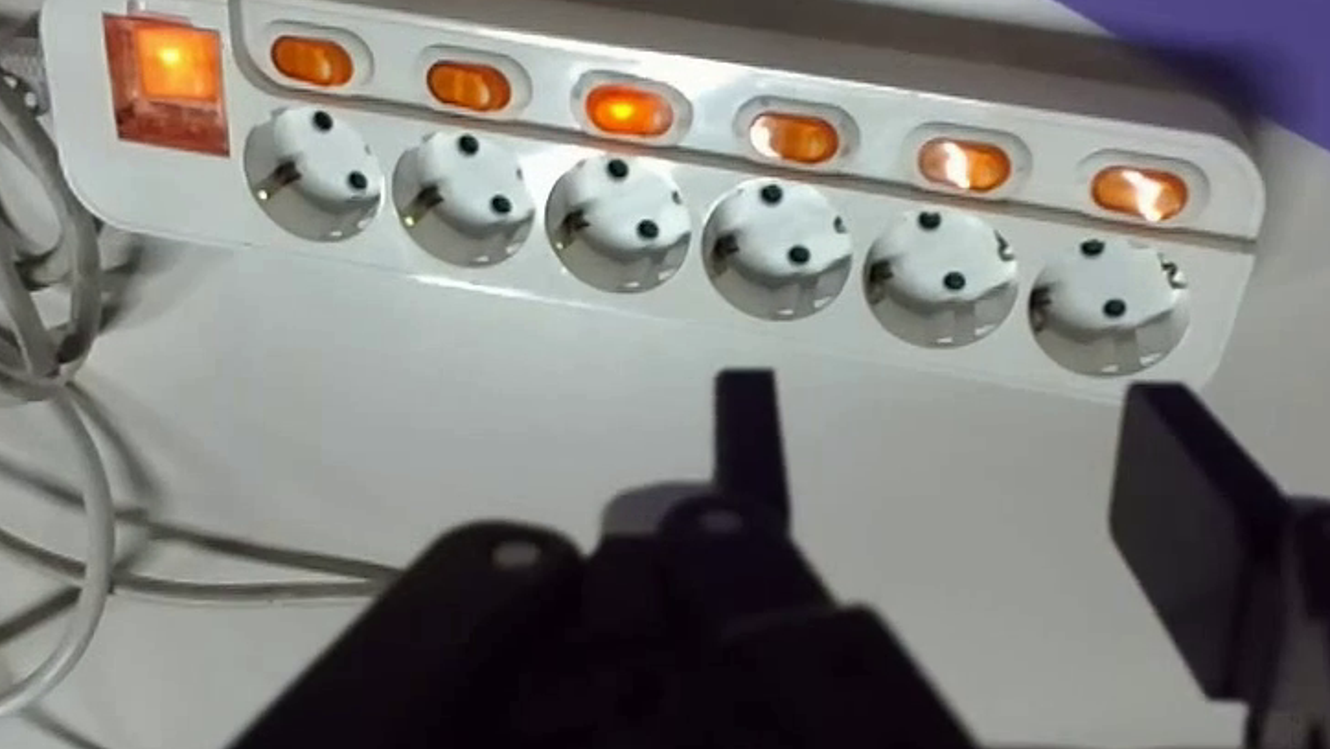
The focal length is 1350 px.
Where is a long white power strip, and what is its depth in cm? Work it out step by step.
Pixel: (847, 199)
Edges: (48, 82), (1249, 261)
Apparent span = sqrt((1249 - 48)**2 + (261 - 82)**2) = 1214 px
True span ~ 30.8 cm
Depth = focal length * true span / apparent span = 1350 * 30.8 / 1214 = 34.3 cm
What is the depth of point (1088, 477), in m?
0.41
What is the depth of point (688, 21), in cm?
35.0
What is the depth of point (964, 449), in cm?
41.0
